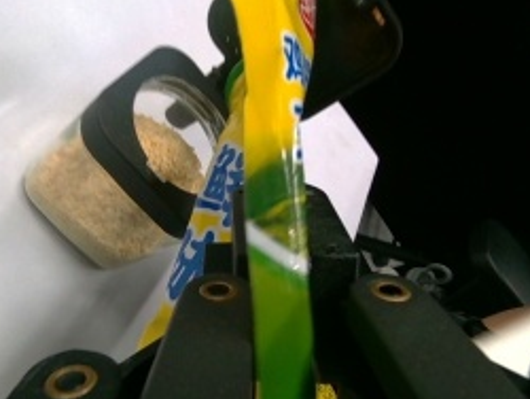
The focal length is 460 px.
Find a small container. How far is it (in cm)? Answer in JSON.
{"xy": [115, 183], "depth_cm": 18.8}
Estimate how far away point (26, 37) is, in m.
0.257
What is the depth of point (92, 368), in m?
0.063
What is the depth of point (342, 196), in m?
0.440
